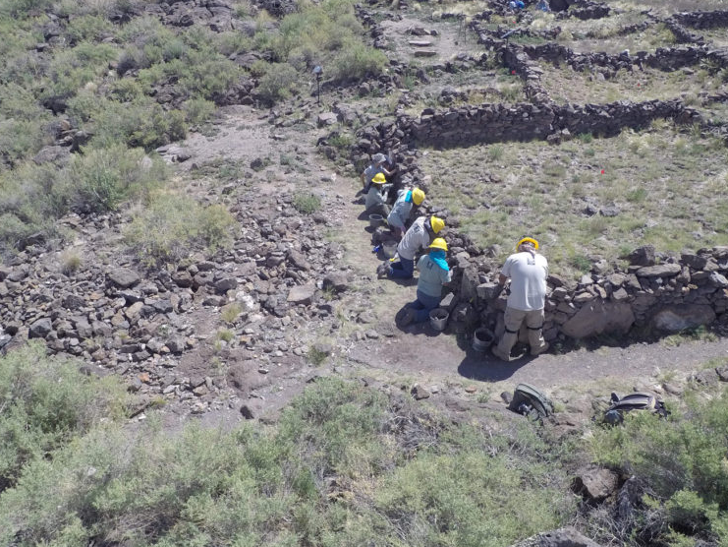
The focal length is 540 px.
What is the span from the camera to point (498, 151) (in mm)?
11894

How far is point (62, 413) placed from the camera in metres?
5.81

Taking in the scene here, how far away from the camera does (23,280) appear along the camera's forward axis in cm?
853

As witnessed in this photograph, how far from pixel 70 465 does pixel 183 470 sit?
3.74ft

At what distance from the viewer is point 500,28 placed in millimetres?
19256

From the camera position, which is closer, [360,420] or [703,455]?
[703,455]

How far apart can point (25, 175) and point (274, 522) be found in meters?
10.4

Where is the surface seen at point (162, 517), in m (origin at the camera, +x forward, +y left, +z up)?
(4.39, 1.64, -1.99)

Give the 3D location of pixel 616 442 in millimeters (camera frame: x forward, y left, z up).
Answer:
(4982, -2366, -1579)

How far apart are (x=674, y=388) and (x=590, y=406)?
1.09 meters

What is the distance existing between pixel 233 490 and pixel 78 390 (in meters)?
2.68

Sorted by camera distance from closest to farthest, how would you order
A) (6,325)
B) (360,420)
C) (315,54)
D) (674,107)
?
(360,420) < (6,325) < (674,107) < (315,54)

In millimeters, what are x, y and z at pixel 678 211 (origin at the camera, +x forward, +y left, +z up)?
(9192, -5440, 1076)

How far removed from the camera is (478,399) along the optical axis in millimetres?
6097

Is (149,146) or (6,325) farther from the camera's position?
(149,146)

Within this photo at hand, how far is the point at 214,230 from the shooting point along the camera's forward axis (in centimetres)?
917

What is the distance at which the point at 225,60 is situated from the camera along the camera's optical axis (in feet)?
53.6

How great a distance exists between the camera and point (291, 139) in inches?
516

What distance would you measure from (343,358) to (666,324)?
4383 mm

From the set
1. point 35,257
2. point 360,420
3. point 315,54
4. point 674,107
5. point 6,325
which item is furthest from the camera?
point 315,54

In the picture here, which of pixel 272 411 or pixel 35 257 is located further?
pixel 35 257

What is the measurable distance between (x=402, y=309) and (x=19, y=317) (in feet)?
18.2

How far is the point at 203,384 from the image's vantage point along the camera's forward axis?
21.7ft
